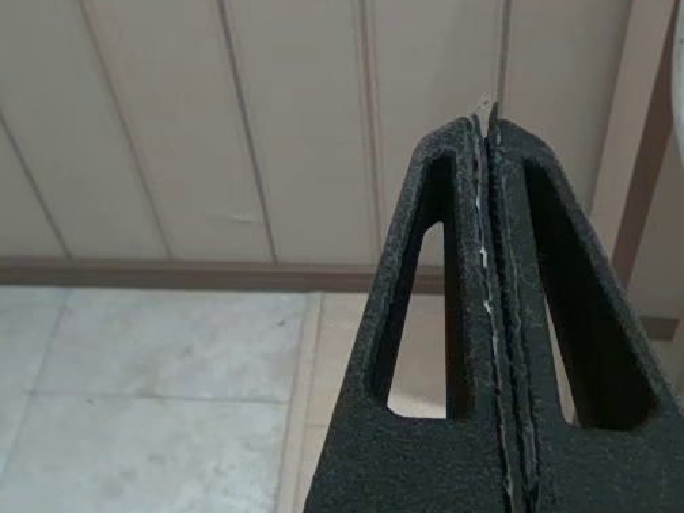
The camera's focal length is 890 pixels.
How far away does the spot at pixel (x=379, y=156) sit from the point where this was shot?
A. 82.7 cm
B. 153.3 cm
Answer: A
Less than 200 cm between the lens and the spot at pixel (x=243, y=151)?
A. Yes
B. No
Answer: A
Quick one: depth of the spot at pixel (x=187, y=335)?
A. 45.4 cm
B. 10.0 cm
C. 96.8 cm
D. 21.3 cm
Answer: C
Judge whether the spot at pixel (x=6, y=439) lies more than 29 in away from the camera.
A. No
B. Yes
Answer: B
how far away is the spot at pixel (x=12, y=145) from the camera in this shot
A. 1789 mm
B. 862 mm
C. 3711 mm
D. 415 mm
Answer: B
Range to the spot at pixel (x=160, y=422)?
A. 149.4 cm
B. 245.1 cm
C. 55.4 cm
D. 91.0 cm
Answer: D
